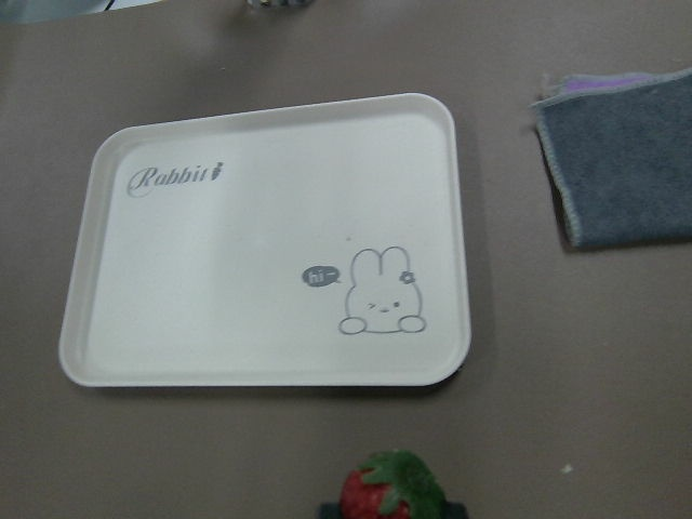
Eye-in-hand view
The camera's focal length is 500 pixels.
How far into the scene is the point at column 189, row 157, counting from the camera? 42.6 cm
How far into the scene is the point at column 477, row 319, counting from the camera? 33.4 cm
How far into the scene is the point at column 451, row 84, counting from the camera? 39.5 cm
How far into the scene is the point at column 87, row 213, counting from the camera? 42.1 cm
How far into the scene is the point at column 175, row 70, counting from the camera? 46.2 cm
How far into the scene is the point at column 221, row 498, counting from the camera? 33.4 cm
